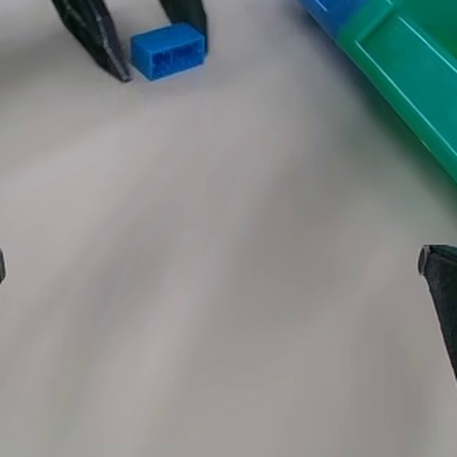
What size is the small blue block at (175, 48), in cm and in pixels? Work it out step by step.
Physical span ≈ 3.5 cm
Opposite edges: (134, 62), (203, 39)
Span in pixels = √((203 − 134)² + (62 − 39)²) = 73 px
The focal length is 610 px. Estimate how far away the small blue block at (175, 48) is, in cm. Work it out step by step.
Distance = focal length × physical span / span in pixels = 610 × 3.5 / 73 = 29.2 cm
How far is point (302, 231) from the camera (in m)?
0.226
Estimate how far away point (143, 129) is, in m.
0.269
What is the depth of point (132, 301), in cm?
20.4
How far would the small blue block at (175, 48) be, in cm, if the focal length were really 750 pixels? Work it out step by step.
Distance = focal length × physical span / span in pixels = 750 × 3.5 / 73 = 36.0 cm
